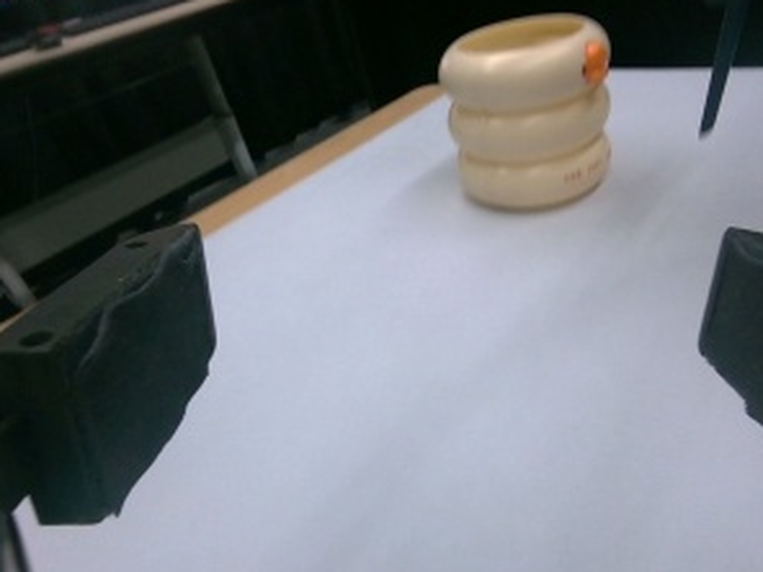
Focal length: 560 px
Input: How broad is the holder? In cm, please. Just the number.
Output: 9.9
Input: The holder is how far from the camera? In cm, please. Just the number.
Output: 32.2
